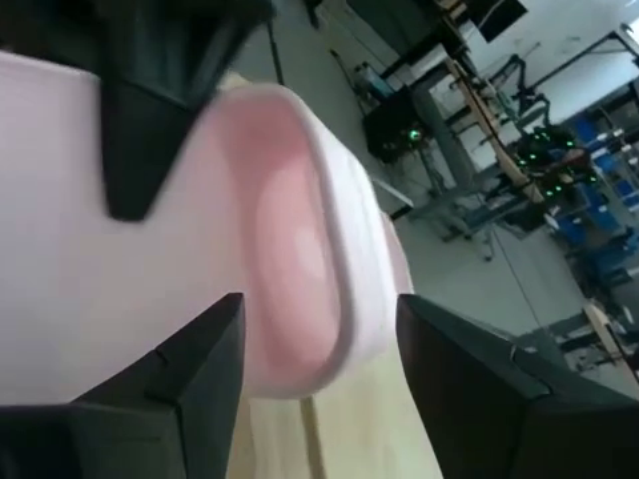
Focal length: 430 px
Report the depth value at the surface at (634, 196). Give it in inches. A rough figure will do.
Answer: Somewhere near 188 inches.
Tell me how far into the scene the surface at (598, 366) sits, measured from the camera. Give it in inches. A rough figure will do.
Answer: 103 inches.
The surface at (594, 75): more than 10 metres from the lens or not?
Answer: no
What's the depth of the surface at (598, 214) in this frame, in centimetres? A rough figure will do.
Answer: Its depth is about 498 centimetres.
